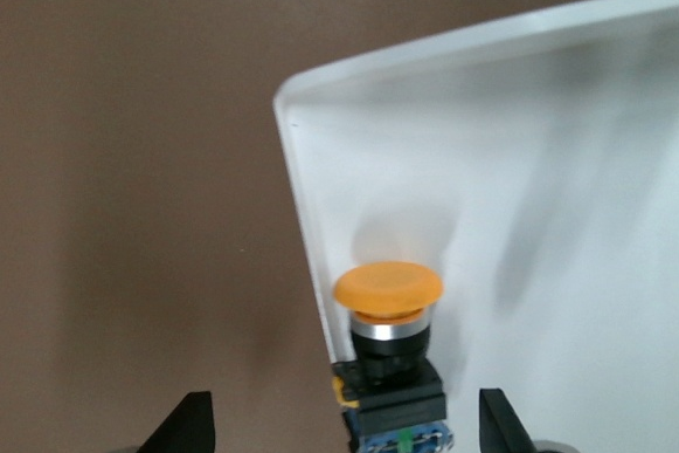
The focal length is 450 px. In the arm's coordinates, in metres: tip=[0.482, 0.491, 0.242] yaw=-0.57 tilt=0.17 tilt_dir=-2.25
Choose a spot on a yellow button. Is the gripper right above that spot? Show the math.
Yellow button: pixel (390, 355)
Going straight down, the gripper lands at: (346, 398)
Error right in the image: about 0.016 m
Error up in the image: about 0.017 m
Image right, in the arm's axes = (cos(yaw), sin(yaw)) = (cos(-0.57), sin(-0.57)) = (0.842, -0.540)
Image up, in the arm's axes = (-sin(yaw), cos(yaw)) = (0.540, 0.842)
Move = error right * image right + error up * image up = 0.016 * (0.842, -0.540) + 0.017 * (0.540, 0.842) = (0.023, 0.006) m
New position = tip + move = (0.482, 0.491) + (0.023, 0.006) = (0.505, 0.497) m
Distance to move = sqrt(0.023^2 + 0.006^2) = 0.024 m
Lined up (within 0.02 m)? 0.024 >= 0.02, so no
